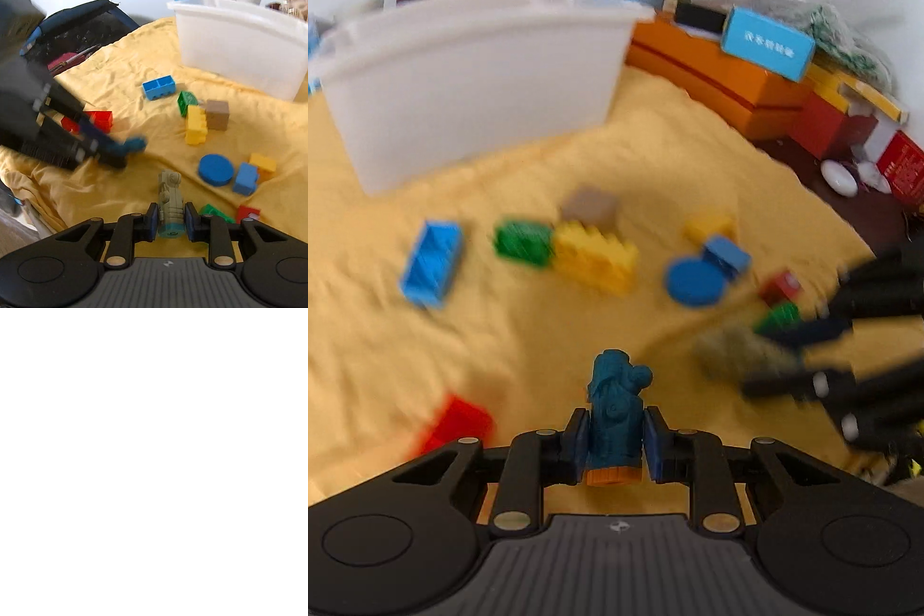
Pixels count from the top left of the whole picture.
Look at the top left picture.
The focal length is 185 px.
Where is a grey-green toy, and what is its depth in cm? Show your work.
Position in the image: (170, 201)
Endpoints: (171, 170), (171, 237)
Span in pixels = 237 - 170 = 67 px
Actual span: about 5.3 cm
Distance from the camera = focal length * actual span / span in pixels = 185 * 5.3 / 67 = 14.6 cm
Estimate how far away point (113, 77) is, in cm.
31.5
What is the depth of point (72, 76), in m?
0.337
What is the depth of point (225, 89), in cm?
27.5
